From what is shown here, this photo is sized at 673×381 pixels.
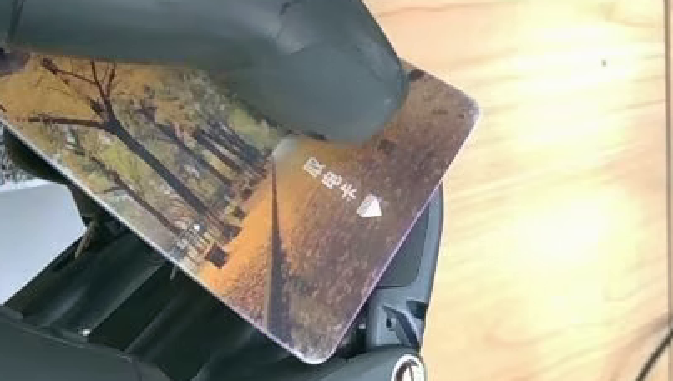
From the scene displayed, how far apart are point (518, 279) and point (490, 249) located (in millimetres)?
30

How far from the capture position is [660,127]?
0.45m

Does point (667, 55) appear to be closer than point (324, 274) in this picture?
No

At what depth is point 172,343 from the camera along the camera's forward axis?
127 mm

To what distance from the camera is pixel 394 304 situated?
0.426 ft

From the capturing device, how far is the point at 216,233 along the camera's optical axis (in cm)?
11.7

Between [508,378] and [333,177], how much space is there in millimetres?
304

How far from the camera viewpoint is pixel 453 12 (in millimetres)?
342

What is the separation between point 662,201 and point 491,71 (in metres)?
0.18

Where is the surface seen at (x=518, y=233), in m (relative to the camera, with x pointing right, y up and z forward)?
(0.099, -0.023, 0.386)

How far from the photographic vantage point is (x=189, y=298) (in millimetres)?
130

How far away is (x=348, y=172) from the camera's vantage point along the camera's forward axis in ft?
0.41

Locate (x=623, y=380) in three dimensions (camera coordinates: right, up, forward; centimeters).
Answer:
(18.9, -12.5, 45.9)

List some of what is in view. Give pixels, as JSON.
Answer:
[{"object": "card", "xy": [222, 194]}]

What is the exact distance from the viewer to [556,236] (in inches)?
15.95

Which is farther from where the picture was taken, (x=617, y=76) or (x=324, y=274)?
(x=617, y=76)

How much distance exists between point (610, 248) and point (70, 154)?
15.33 inches
